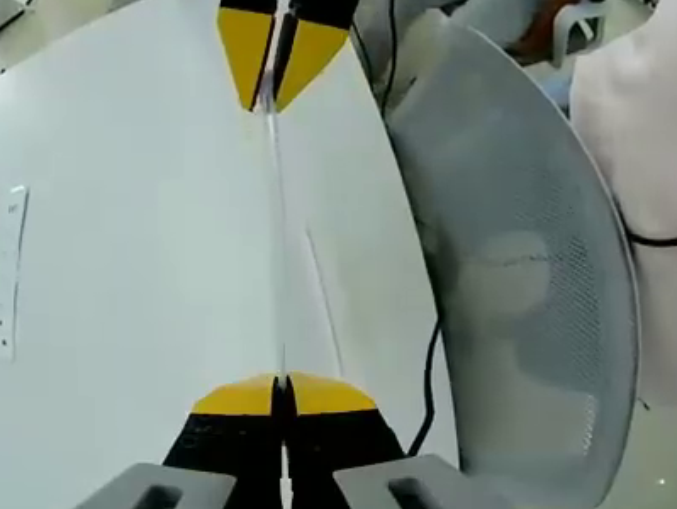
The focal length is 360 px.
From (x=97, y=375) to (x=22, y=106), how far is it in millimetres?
616

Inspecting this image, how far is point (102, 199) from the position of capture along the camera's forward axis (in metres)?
0.412

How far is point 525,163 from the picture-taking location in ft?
0.924

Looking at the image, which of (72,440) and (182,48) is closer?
(72,440)

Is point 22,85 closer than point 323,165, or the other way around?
point 323,165

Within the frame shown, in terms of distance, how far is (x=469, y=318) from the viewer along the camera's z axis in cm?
35.3

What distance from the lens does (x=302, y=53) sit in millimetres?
127

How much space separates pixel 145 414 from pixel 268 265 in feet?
0.743

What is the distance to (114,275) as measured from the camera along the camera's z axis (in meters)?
0.382

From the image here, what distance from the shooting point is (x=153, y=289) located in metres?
0.376

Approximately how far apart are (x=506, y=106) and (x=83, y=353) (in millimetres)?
540

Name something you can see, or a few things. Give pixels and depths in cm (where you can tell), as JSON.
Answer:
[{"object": "white table", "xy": [99, 309], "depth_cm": 37.1}, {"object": "clear plastic zip bag", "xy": [279, 245]}, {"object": "grey mesh chair", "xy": [521, 294]}]

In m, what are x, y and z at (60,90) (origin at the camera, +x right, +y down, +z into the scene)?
(-0.536, -0.310, 0.490)

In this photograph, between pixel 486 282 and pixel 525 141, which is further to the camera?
pixel 486 282

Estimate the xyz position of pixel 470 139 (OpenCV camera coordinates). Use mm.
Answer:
(133, -106, 322)

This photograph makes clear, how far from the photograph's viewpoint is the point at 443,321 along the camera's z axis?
37.8cm

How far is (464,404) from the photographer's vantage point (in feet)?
1.123

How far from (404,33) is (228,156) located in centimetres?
93.2
